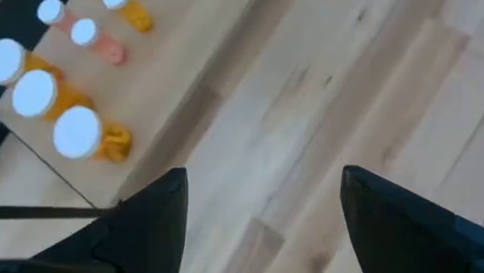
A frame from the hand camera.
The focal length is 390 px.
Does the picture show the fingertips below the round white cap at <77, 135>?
yes
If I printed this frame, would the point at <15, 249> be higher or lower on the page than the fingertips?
lower
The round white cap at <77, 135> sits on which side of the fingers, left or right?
left
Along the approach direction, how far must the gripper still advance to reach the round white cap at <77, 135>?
21.0 centimetres
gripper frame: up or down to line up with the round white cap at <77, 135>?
down
